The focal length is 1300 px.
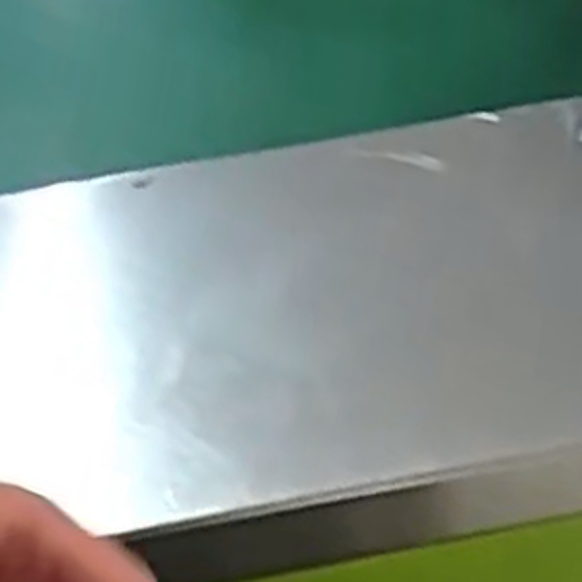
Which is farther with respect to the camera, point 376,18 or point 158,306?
point 376,18

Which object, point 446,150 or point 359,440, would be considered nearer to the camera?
point 359,440

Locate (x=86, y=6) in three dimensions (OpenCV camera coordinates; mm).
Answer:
(-158, -219, 998)

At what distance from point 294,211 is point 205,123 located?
0.319 m

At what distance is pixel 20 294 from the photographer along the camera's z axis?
642 millimetres

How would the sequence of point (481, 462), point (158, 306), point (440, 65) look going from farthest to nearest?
point (440, 65)
point (158, 306)
point (481, 462)

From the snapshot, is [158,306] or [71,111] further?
[71,111]

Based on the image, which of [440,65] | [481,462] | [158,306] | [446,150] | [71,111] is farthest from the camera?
[71,111]

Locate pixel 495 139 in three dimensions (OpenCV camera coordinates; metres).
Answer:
(0.109, -0.080, 0.682)

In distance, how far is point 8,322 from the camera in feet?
2.084

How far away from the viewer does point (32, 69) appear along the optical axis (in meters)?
1.010

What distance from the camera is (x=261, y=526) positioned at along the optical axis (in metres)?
0.521

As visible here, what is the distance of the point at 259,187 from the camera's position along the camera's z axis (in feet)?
2.213

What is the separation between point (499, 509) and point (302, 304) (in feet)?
0.448

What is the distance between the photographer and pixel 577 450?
0.521 metres

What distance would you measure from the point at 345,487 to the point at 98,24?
0.578 m

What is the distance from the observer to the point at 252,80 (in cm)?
93.2

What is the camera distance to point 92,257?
2.108 feet

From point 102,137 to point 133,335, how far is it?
420mm

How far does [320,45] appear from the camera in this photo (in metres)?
0.890

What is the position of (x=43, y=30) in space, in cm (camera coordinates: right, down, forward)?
(-19.3, -20.3, 101.2)

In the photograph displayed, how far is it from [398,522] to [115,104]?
54.3 cm

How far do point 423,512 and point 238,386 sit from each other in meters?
0.098
